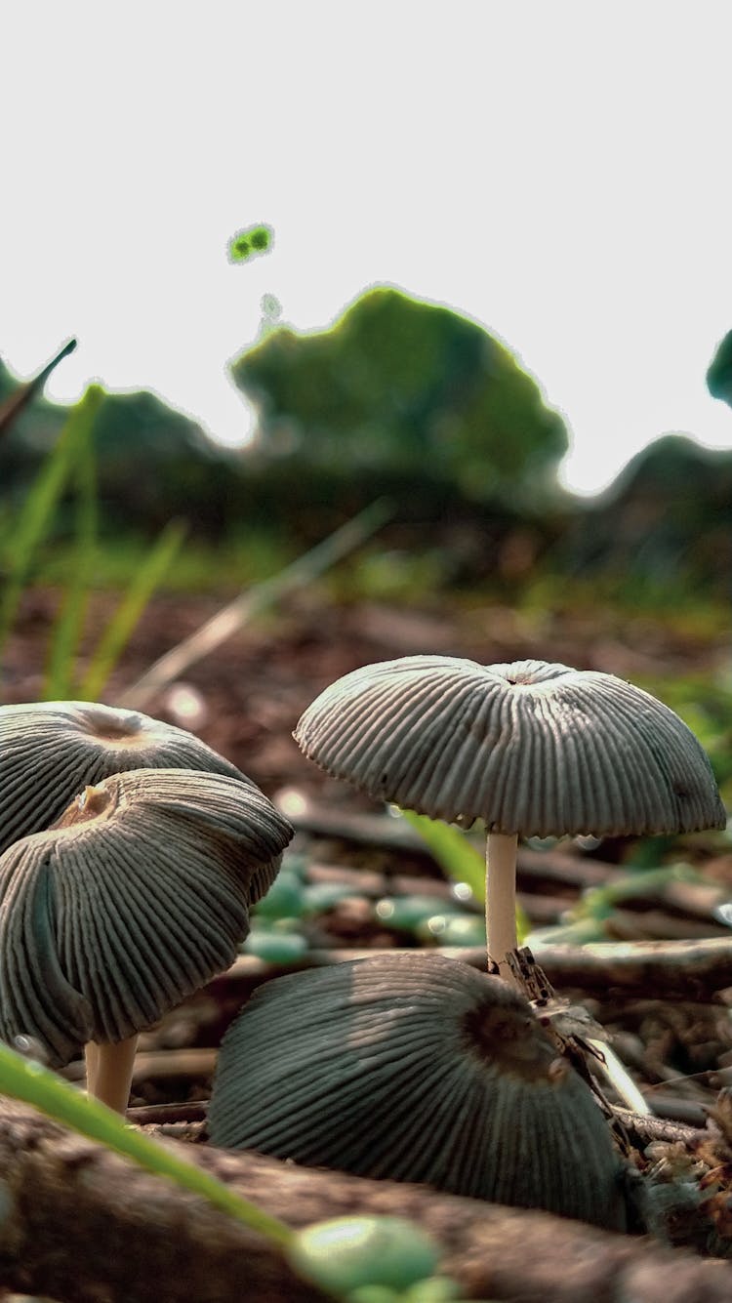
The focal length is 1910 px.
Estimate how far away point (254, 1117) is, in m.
0.121
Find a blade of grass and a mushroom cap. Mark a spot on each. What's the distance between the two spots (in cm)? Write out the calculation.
Blade of grass: at (80, 574), depth ≈ 21.5 cm
Mushroom cap: at (513, 746), depth ≈ 12.6 cm
Gap in the image plane ≈ 4.4 cm
Depth gap = 21.5 − 12.6 = 8.9 cm
Straight-line distance = √(gap in the image plane² + depth gap²) = √(4.4² + 8.9²) = 9.9 cm
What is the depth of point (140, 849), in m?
0.122
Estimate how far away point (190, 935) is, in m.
0.122
